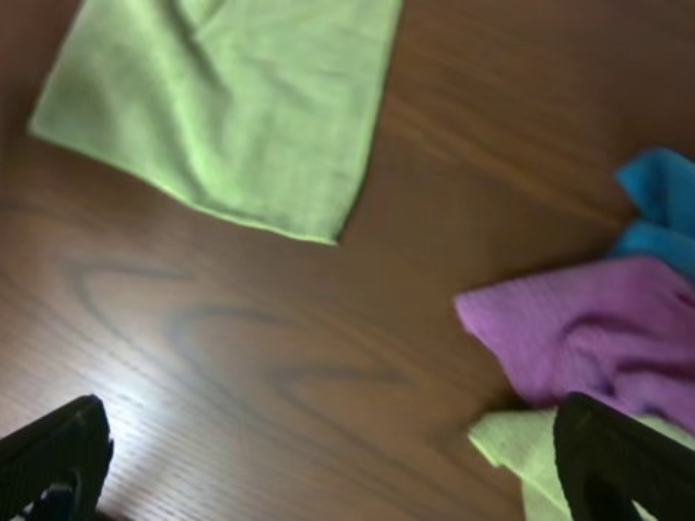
From the look of it, the spot at (0, 401) is 37.1 centimetres from the camera.
The range from the camera to the spot at (371, 476) is 38.1 centimetres.
From where the picture was taken, the spot at (665, 427) is about 33.4 centimetres away.
The vector from the spot at (665, 427) to the spot at (543, 307) has a length of 11.1 centimetres.
Relative to the camera, the spot at (685, 416) sits at a depth of 34.1 centimetres.
The spot at (238, 345) and the spot at (685, 416) are 33.4 centimetres apart.
